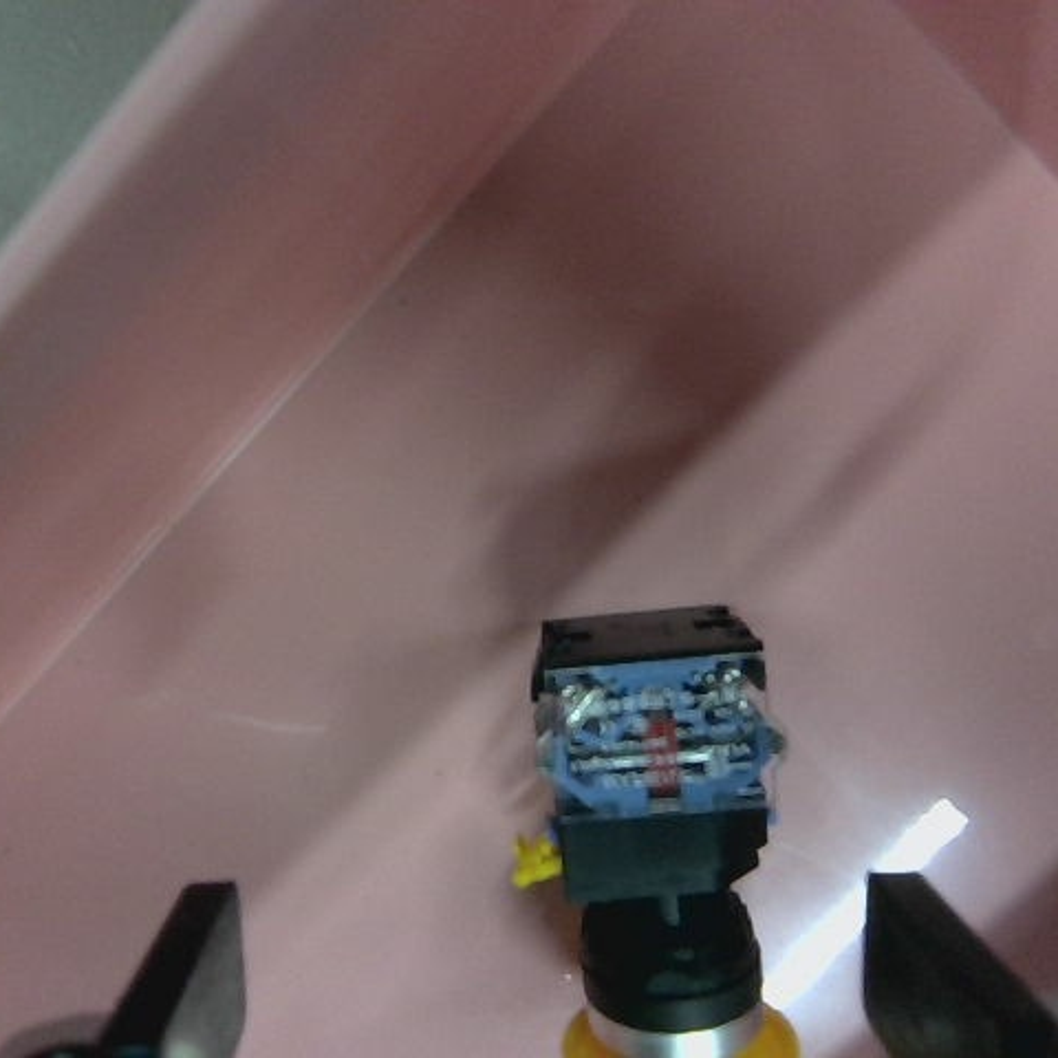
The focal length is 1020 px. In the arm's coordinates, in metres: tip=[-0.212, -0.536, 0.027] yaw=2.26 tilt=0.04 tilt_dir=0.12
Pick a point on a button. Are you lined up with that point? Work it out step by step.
Button: pixel (653, 827)
Going straight down, the gripper lands at: (543, 877)
Gap right in the picture ≈ 0.016 m
Gap up in the picture ≈ 0.014 m
Picture right, in the arm's axes = (cos(yaw), sin(yaw)) = (cos(2.26), sin(2.26)) = (-0.636, 0.772)
Picture up, in the arm's axes = (-sin(yaw), cos(yaw)) = (-0.772, -0.636)
Move = gap right × picture right + gap up × picture up = 0.016 × (-0.636, 0.772) + 0.014 × (-0.772, -0.636) = (-0.021, 0.003) m
Target = tip + move = (-0.212, -0.536) + (-0.021, 0.003) = (-0.233, -0.533) m
Distance to move = √((-0.021)² + 0.003²) = 0.021 m
Lined up (within 0.02 m)? 0.021 ≥ 0.02, so no
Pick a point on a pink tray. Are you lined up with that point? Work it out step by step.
Pink tray: pixel (203, 331)
Going straight down, the gripper lands at: (543, 877)
Gap right in the picture ≈ -0.040 m
Gap up in the picture ≈ 0.087 m
Picture right, in the arm's axes = (cos(yaw), sin(yaw)) = (cos(2.26), sin(2.26)) = (-0.636, 0.772)
Picture up, in the arm's axes = (-sin(yaw), cos(yaw)) = (-0.772, -0.636)
Move = gap right × picture right + gap up × picture up = -0.040 × (-0.636, 0.772) + 0.087 × (-0.772, -0.636) = (-0.042, -0.086) m
Target = tip + move = (-0.212, -0.536) + (-0.042, -0.086) = (-0.254, -0.622) m
Distance to move = √((-0.042)² + (-0.086)²) = 0.096 m
Lined up (within 0.02 m)? 0.096 ≥ 0.02, so no
